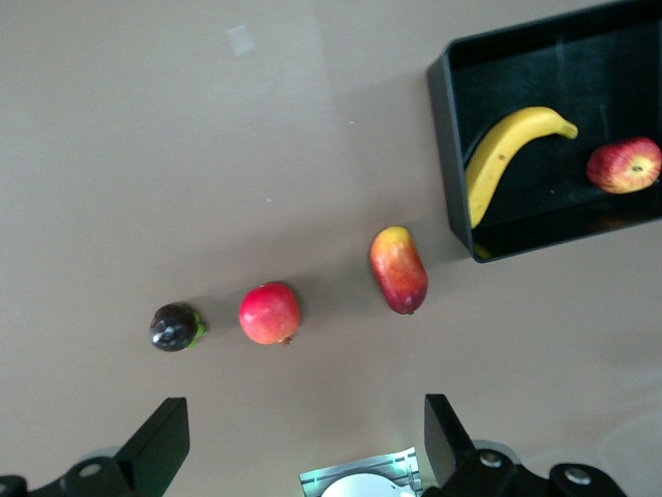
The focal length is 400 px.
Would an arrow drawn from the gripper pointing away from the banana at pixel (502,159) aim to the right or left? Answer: left
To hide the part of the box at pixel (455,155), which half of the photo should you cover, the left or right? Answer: right
